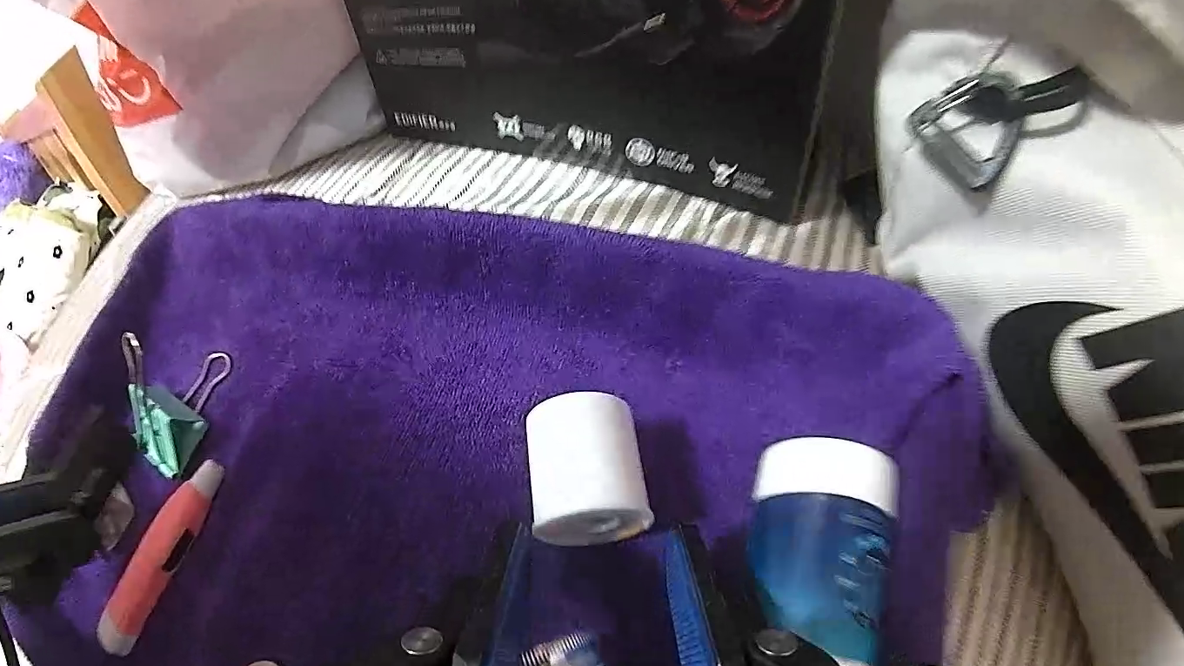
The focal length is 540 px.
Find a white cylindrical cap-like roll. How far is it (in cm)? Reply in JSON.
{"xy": [580, 438], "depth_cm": 12.2}
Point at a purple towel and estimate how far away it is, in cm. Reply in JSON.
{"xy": [397, 344], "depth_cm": 17.3}
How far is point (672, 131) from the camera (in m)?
0.18
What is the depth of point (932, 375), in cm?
11.6
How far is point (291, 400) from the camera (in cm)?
16.6
